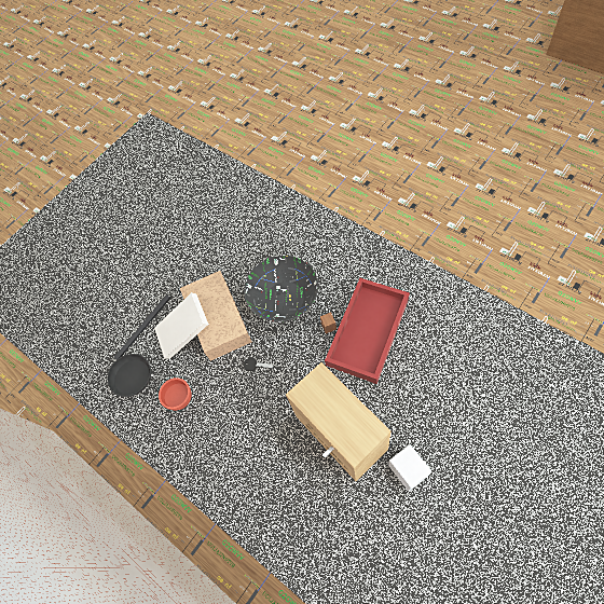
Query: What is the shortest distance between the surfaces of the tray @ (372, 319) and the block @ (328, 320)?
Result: 0.7 cm
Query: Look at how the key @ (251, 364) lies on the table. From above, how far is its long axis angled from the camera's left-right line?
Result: 8°
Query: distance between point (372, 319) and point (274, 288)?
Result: 18.1 cm
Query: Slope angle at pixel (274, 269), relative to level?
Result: 54°
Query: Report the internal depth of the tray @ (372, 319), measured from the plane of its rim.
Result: 1.7 cm
